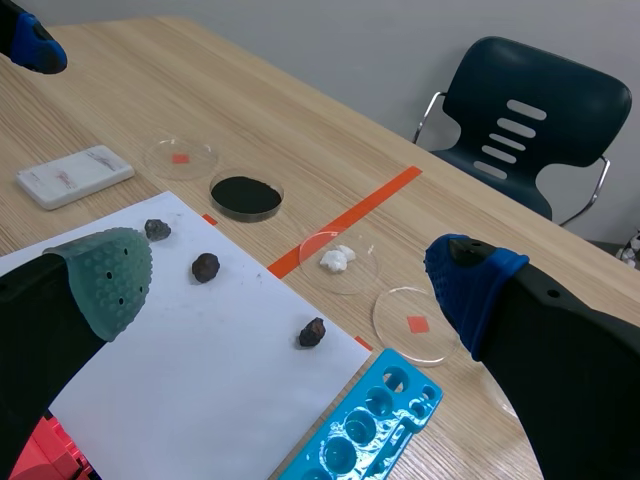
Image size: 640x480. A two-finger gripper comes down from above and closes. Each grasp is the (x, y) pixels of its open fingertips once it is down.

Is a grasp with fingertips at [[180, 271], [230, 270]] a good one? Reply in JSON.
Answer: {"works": true}

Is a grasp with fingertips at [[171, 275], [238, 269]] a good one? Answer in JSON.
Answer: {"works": true}

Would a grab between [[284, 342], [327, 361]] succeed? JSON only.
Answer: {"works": false, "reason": "slips"}

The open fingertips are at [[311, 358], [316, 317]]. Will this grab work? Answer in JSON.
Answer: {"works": true}

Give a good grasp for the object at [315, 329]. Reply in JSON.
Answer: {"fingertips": [[290, 328], [332, 344]]}

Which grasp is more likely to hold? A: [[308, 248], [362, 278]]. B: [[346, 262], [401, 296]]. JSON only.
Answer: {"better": "A", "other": "finger_hits_object"}

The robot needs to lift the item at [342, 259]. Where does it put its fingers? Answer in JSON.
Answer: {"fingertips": [[319, 250], [355, 270]]}

